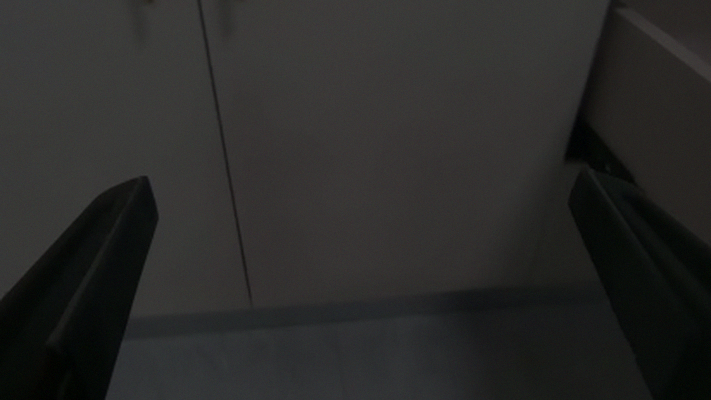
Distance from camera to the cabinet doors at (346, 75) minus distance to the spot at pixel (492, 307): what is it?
About -0.351 metres.

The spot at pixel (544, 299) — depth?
About 0.920 metres.

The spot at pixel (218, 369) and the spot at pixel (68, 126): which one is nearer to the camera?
The spot at pixel (68, 126).

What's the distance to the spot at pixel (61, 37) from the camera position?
About 0.494 metres.

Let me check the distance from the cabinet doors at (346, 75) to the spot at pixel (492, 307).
About 0.519 metres.

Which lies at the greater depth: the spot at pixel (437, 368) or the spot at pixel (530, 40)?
The spot at pixel (437, 368).

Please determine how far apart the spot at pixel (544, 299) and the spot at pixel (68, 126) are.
About 0.745 metres.

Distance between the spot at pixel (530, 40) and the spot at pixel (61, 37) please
About 0.453 metres.

